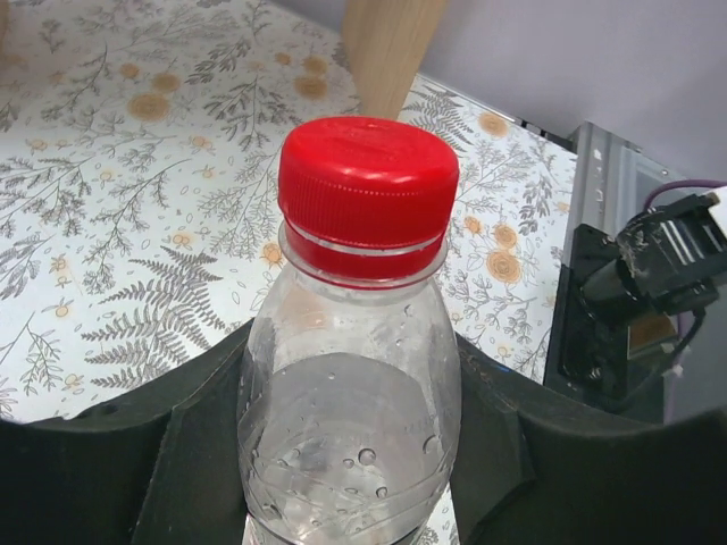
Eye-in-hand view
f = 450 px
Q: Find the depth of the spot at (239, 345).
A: That's 11.7 centimeters.
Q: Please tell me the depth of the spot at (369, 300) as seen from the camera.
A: It's about 7.9 centimeters away.
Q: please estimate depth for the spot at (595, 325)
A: Around 45.7 centimeters.
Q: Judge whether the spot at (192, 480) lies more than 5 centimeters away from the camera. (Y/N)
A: Y
